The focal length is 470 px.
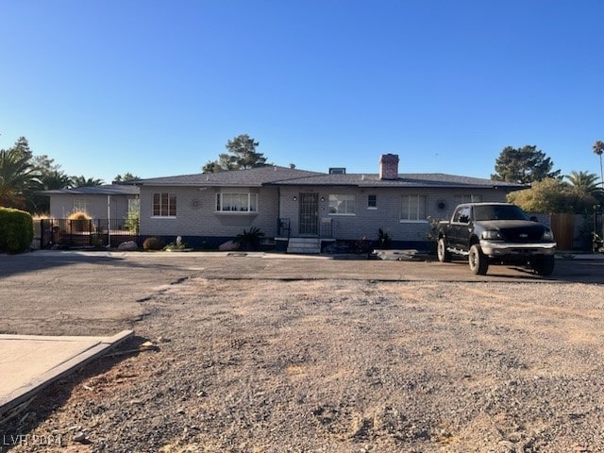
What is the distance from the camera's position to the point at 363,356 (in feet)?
17.6

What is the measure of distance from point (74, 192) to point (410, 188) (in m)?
22.7

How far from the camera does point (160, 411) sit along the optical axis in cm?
388

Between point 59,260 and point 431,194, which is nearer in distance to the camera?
point 59,260

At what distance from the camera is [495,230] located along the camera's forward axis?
13047mm

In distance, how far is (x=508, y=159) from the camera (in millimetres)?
70750

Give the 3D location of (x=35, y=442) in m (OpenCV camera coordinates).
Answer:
(-1.92, 1.55, 3.39)

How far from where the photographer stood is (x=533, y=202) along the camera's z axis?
112ft

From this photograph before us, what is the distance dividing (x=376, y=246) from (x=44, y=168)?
48.8 m

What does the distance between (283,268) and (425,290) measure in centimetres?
546

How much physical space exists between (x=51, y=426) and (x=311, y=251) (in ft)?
57.5

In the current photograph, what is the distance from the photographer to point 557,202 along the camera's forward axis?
3409 cm

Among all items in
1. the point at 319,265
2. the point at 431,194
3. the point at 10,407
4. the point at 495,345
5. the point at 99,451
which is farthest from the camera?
the point at 431,194

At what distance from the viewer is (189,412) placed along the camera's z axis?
12.6 feet

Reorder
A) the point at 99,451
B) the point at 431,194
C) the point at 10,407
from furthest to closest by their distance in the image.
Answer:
the point at 431,194, the point at 10,407, the point at 99,451

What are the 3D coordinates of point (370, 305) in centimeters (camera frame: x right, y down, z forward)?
(125, 145, 863)

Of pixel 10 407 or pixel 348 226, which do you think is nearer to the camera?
pixel 10 407

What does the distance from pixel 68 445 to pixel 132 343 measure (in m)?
2.63

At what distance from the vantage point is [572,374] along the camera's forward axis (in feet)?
15.8

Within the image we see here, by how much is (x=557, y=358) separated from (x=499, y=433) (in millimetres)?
2319

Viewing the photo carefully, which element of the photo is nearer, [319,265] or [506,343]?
[506,343]

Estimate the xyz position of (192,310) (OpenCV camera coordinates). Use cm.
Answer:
(-189, 143, 808)

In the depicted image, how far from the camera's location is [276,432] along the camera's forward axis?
3.53 metres
